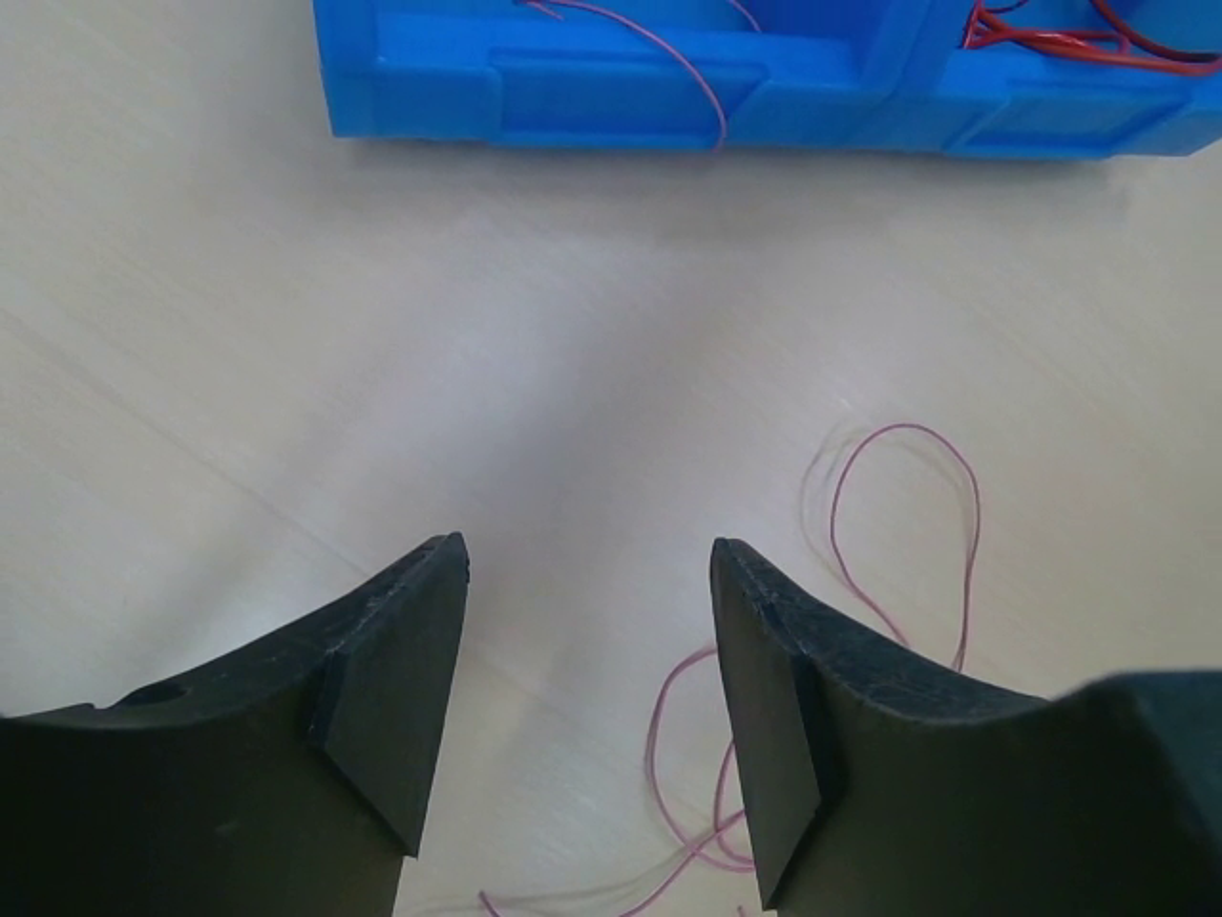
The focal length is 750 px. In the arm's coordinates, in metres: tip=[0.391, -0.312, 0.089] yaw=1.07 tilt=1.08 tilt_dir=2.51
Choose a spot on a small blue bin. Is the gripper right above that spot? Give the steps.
Small blue bin: pixel (860, 75)
Where the gripper would land: (537, 568)
Offset right in the image ≈ 0.077 m
Offset up in the image ≈ 0.131 m
Image right, in the arm's axes = (cos(yaw), sin(yaw)) = (cos(1.07), sin(1.07)) = (0.480, 0.877)
Image up, in the arm's axes = (-sin(yaw), cos(yaw)) = (-0.877, 0.480)
Move = offset right × image right + offset up × image up = 0.077 × (0.480, 0.877) + 0.131 × (-0.877, 0.480) = (-0.078, 0.130) m
Target = tip + move = (0.391, -0.312) + (-0.078, 0.130) = (0.313, -0.182) m
Distance to move = √((-0.078)² + 0.130²) = 0.152 m
Lined up (within 0.02 m)? 0.152 ≥ 0.02, so no
